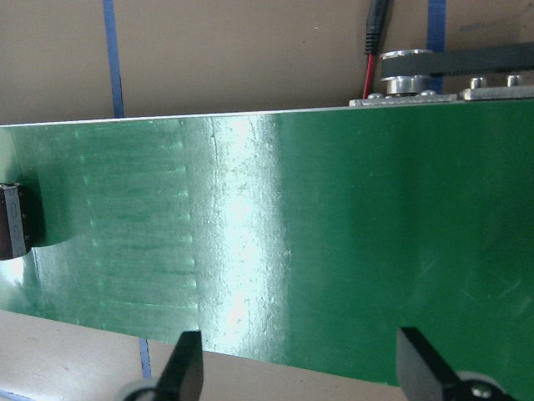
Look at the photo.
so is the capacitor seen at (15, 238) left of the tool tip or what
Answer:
Yes
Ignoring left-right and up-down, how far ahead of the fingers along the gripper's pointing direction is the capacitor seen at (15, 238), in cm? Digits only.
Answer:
12.4
